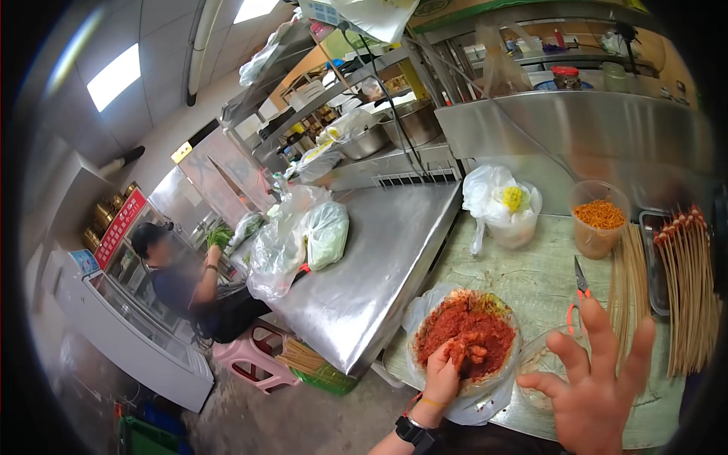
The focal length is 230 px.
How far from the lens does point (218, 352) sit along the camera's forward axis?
1.028 meters

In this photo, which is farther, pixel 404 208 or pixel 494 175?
pixel 404 208

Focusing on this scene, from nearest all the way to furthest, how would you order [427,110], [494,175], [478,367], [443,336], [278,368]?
[478,367]
[443,336]
[494,175]
[427,110]
[278,368]

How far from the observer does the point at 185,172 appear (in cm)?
267.2

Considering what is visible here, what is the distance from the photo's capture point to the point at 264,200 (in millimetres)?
3557

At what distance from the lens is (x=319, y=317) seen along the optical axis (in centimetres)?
55.0

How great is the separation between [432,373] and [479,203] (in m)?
0.370

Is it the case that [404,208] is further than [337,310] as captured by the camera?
Yes

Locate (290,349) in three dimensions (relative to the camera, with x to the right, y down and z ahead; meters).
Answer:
(-0.413, 0.533, 1.004)

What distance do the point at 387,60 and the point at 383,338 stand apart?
738 mm

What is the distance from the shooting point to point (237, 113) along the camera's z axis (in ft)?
3.724

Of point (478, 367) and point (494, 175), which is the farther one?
point (494, 175)

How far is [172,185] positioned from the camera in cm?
250.1

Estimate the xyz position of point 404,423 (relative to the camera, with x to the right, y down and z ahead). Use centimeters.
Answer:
(4.9, 30.8, 30.3)

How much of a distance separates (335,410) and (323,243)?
0.941 m

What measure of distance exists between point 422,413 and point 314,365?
2.578 ft

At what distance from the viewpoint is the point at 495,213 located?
0.470 m

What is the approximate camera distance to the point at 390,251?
60.4 centimetres

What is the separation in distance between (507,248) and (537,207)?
13.6cm

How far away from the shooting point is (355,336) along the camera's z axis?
458 millimetres

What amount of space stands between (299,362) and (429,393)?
0.856m

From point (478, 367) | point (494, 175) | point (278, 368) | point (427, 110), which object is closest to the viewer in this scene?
point (478, 367)

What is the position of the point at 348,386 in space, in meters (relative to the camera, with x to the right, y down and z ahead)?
(-0.134, 0.744, 1.018)
